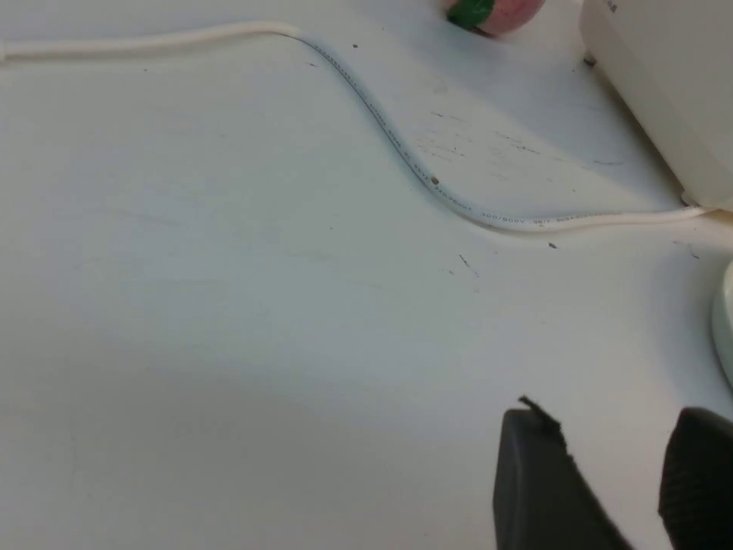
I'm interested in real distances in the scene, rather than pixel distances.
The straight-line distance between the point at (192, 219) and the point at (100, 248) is 3.9 cm.
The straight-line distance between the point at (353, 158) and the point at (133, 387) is 16.8 cm.
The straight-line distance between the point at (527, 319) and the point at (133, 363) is 16.6 cm.
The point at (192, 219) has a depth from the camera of 26.3 cm.
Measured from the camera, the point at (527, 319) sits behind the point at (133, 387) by 9.3 cm.
